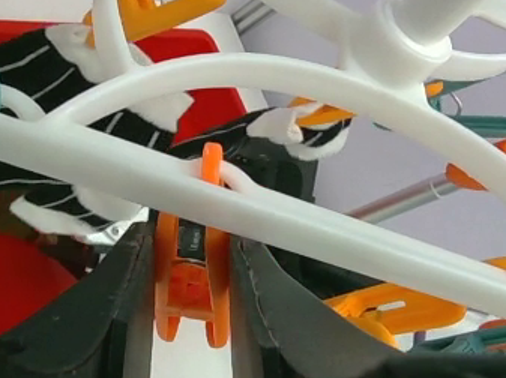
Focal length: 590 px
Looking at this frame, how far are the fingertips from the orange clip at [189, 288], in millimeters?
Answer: 19 millimeters
